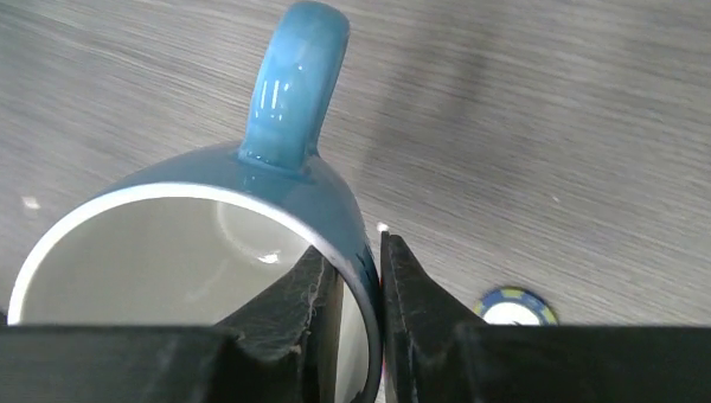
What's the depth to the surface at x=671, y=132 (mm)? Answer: 190 mm
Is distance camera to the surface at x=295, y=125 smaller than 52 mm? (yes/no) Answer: No
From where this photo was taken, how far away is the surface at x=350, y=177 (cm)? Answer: 26 cm
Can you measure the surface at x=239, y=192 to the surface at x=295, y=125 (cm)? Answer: 2 cm
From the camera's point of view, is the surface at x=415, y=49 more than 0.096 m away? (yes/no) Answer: Yes
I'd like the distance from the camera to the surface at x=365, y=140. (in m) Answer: 0.25 m
